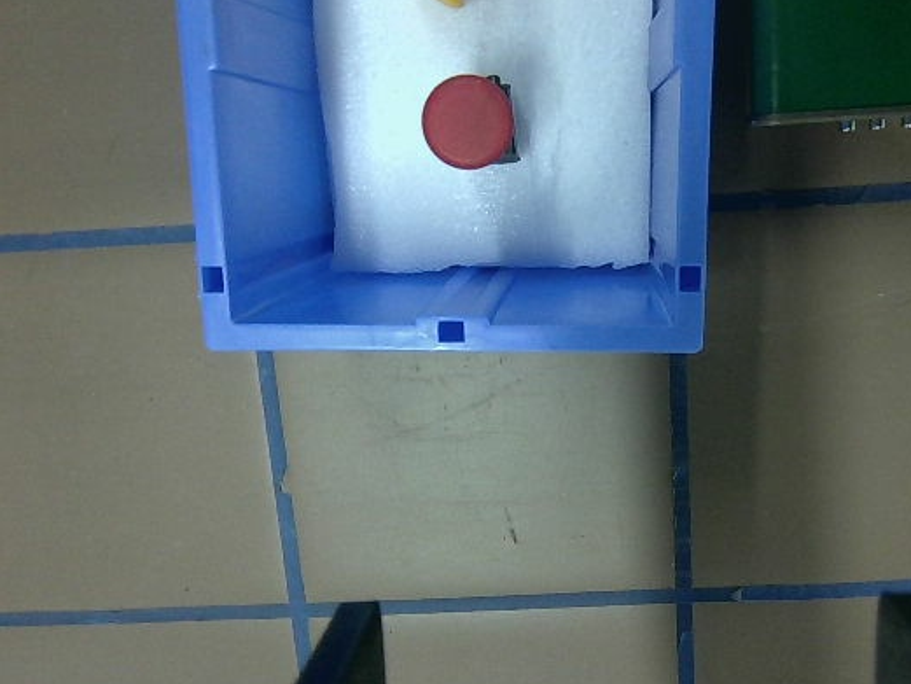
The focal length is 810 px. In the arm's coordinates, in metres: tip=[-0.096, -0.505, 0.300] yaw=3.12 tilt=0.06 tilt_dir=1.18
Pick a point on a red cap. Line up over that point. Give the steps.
Red cap: at (469, 111)
Spot straight below the gripper: (597, 338)
Gap right in the picture ≈ -0.052 m
Gap up in the picture ≈ 0.118 m
Picture right, in the arm's axes = (cos(yaw), sin(yaw)) = (cos(3.12), sin(3.12)) = (-1.000, 0.022)
Picture up, in the arm's axes = (-sin(yaw), cos(yaw)) = (-0.022, -1.000)
Move = gap right · picture right + gap up · picture up = -0.052 · (-1.000, 0.022) + 0.118 · (-0.022, -1.000) = (0.049, -0.119) m
New position = tip + move = (-0.096, -0.505) + (0.049, -0.119) = (-0.047, -0.624) m
Distance to move = √(0.049² + (-0.119)²) = 0.129 m
Already lined up (within 0.02 m)? 0.129 ≥ 0.02, so no
